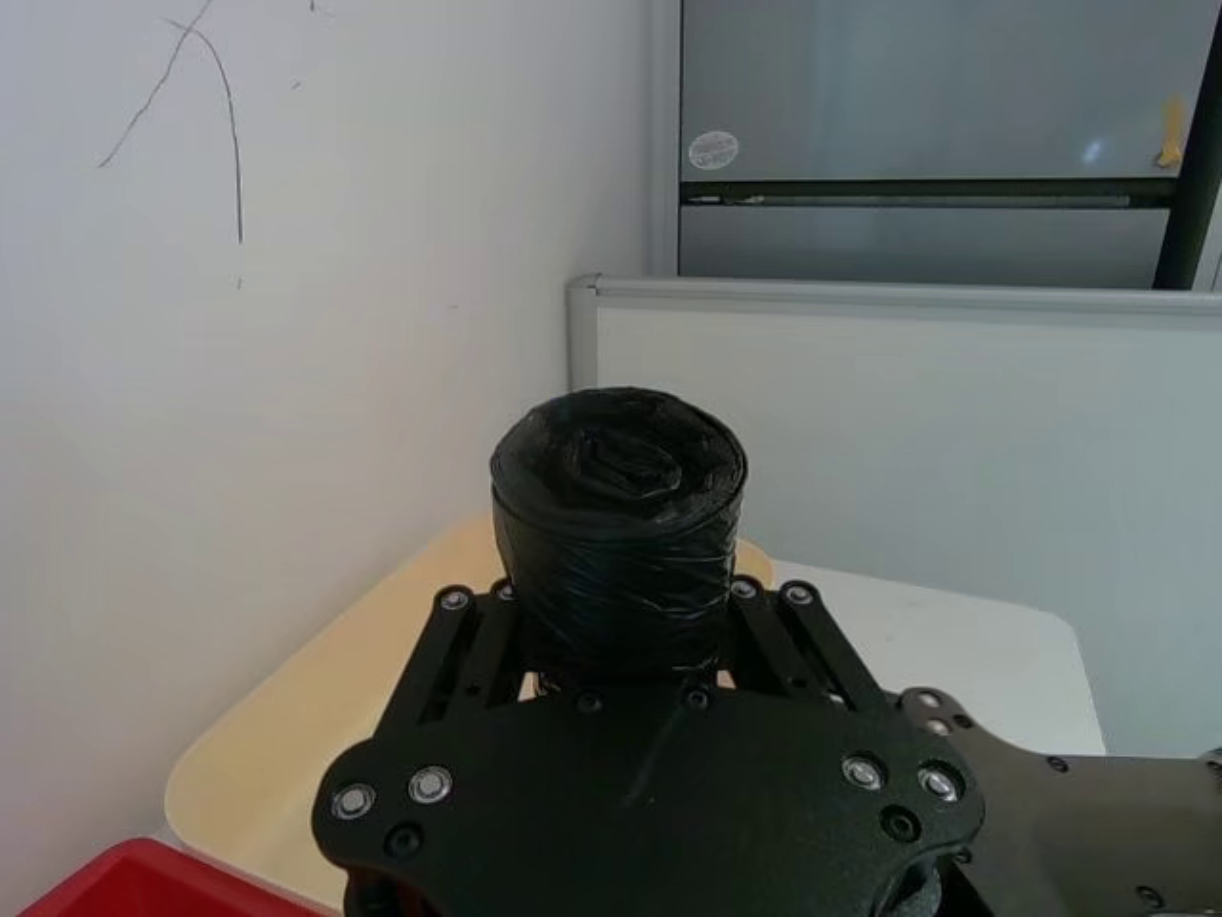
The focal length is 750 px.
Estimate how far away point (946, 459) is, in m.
0.765
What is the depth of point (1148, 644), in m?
0.757
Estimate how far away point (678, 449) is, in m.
0.144
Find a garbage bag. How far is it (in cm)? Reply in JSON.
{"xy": [617, 516], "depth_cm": 13.4}
